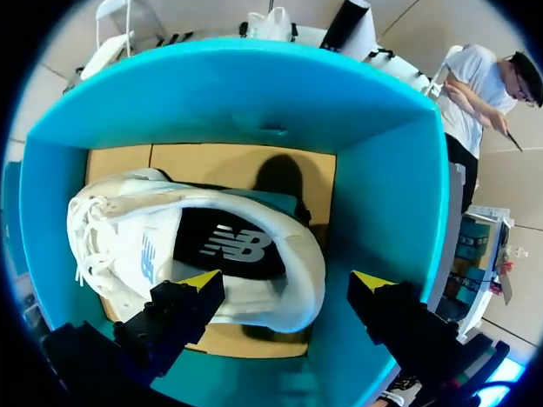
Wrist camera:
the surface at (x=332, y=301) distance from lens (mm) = 160
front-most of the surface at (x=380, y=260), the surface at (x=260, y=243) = surface at (x=380, y=260)
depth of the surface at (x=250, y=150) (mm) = 181
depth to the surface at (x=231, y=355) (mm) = 193
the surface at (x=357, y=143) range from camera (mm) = 137
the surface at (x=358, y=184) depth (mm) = 139
